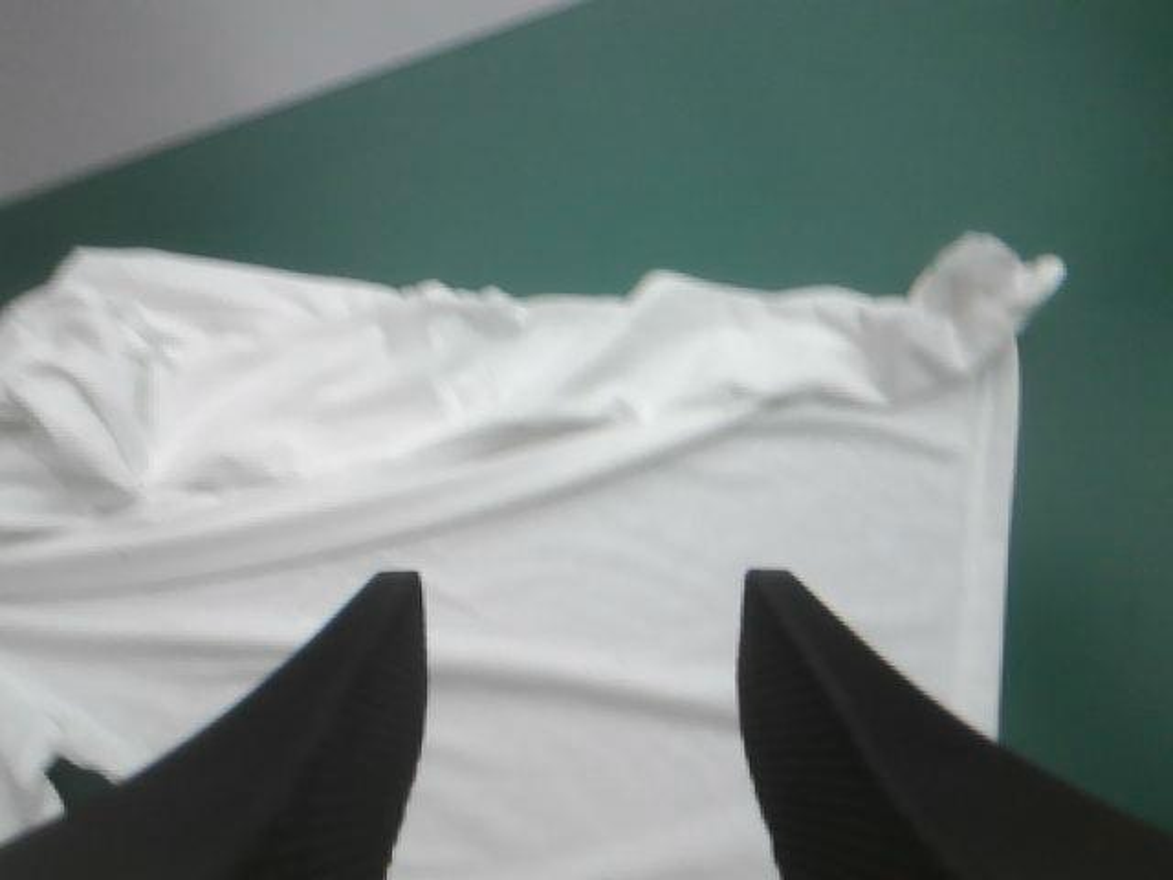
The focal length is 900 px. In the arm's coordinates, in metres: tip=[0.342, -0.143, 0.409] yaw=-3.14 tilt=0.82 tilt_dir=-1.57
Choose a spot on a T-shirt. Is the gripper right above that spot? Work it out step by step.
T-shirt: pixel (548, 479)
Going straight down, the gripper lands at: (590, 782)
Offset right in the image ~ -0.017 m
Offset up in the image ~ 0.142 m
Image right, in the arm's axes = (cos(yaw), sin(yaw)) = (cos(-3.14), sin(-3.14)) = (-1.000, -0.002)
Image up, in the arm's axes = (-sin(yaw), cos(yaw)) = (0.002, -1.000)
Move = offset right * image right + offset up * image up = -0.017 * (-1.000, -0.002) + 0.142 * (0.002, -1.000) = (0.017, -0.142) m
Goal = tip + move = (0.342, -0.143) + (0.017, -0.142) = (0.359, -0.285) m
Length of the move = sqrt(0.017**2 + (-0.142)**2) = 0.143 m
Lined up (within 0.02 m)? 0.143 >= 0.02, so no
